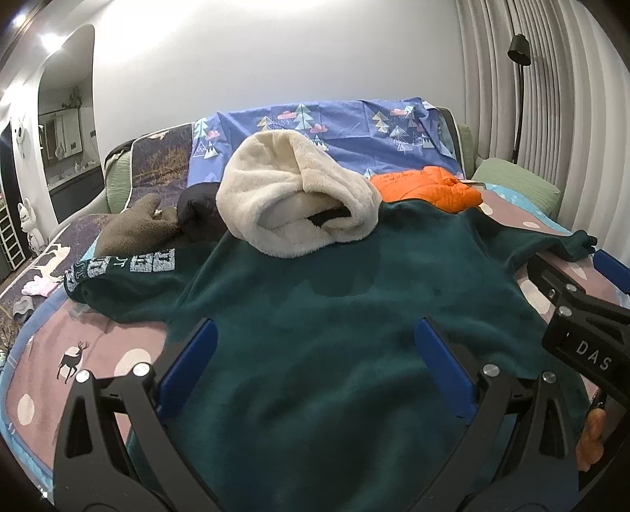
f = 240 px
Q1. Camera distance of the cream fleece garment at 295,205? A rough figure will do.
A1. Somewhere near 37 cm.

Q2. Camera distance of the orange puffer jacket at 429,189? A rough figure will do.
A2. Somewhere near 46 cm.

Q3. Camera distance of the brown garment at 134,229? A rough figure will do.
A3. Somewhere near 38 cm.

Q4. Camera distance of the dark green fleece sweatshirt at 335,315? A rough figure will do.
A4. Somewhere near 30 cm.

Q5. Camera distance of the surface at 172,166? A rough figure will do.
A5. Somewhere near 111 cm.

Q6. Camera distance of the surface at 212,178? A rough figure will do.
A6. Somewhere near 106 cm.

